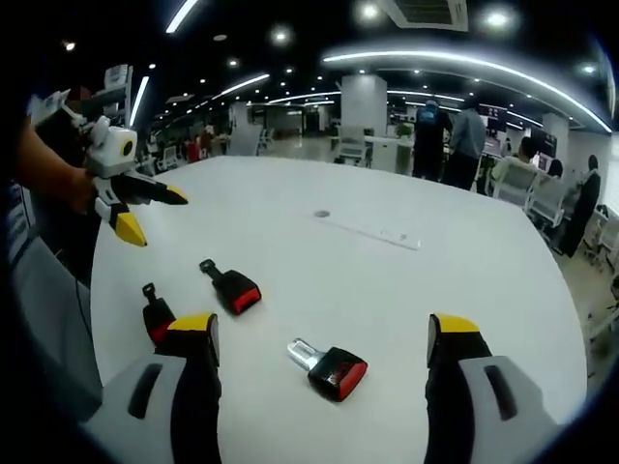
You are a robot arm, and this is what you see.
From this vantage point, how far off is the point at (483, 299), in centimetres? 26.4 centimetres
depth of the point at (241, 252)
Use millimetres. 412 millimetres
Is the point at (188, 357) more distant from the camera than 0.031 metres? Yes
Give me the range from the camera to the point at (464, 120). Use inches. 55.7 inches
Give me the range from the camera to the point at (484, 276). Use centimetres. 31.5 centimetres
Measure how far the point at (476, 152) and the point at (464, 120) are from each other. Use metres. 0.343 metres
